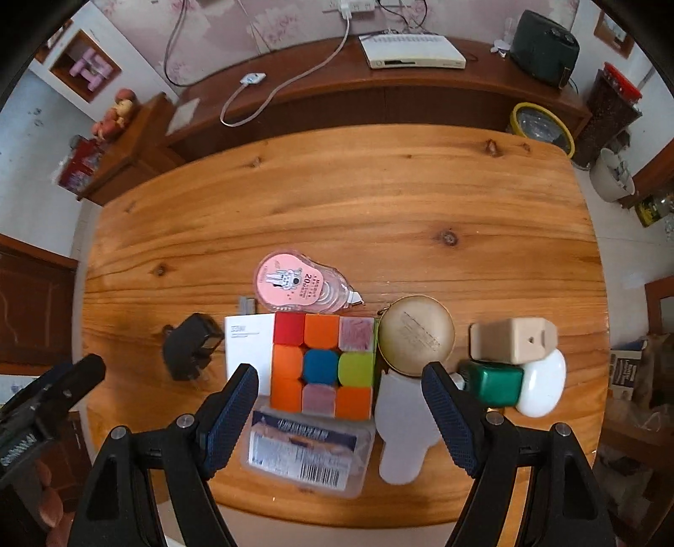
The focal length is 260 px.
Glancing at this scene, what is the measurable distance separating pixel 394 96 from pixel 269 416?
35.05 inches

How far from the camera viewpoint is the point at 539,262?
16.6 centimetres

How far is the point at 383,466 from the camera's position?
14.7 cm

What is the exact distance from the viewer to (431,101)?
25.14 inches

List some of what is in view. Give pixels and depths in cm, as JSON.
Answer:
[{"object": "tabletop", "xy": [379, 189], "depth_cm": 19.5}]

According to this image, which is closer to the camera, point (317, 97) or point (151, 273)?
point (151, 273)

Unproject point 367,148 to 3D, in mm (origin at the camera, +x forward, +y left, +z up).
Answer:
(203, -23, 132)

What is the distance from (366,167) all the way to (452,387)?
18.3cm

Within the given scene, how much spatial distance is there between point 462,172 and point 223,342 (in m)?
0.247

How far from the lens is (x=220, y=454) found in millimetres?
68

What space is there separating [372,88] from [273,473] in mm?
900

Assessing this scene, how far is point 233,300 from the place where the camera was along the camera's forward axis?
199 millimetres

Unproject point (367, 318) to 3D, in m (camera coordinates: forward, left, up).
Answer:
(0.127, -0.013, -0.010)

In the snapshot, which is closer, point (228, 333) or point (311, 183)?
point (228, 333)

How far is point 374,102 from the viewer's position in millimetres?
662

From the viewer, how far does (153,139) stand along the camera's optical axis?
65.1 centimetres

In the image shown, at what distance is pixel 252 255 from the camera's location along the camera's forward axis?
0.203 metres

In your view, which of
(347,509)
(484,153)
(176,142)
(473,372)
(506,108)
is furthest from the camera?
(176,142)
